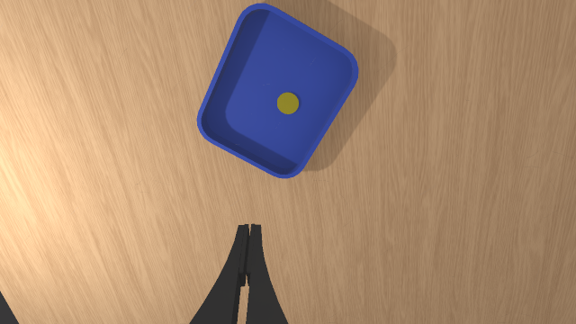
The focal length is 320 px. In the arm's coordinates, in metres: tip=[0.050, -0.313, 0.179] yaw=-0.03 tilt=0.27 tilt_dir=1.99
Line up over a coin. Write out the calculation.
Coin: at (287, 103)
Going straight down, the gripper lands at: (295, 107)
Offset right in the picture ≈ -0.009 m
Offset up in the picture ≈ 0.005 m
Picture right, in the arm's axes = (cos(yaw), sin(yaw)) = (cos(-0.03), sin(-0.03)) = (1.000, -0.030)
Picture up, in the arm's axes = (-sin(yaw), cos(yaw)) = (0.030, 1.000)
Move = offset right · picture right + offset up · picture up = -0.009 · (1.000, -0.030) + 0.005 · (0.030, 1.000) = (-0.009, 0.005) m
Goal = tip + move = (0.050, -0.313) + (-0.009, 0.005) = (0.041, -0.308) m
Distance to move = √((-0.009)² + 0.005²) = 0.010 m
Lined up already (within 0.02 m)? 0.010 < 0.02, so yes
